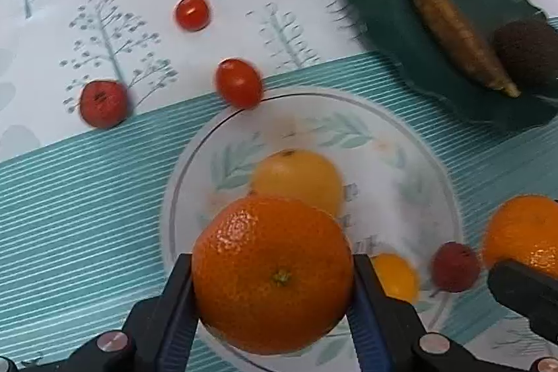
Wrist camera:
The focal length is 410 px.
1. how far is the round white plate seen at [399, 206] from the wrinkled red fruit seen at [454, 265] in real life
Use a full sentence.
Taking depth into account, the wrinkled red fruit seen at [454, 265] and the round white plate seen at [399, 206] are 0.057 m apart.
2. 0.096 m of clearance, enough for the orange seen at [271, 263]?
yes
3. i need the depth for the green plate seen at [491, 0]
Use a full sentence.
Relative to the camera, the green plate seen at [491, 0] sits at a depth of 0.358 m.
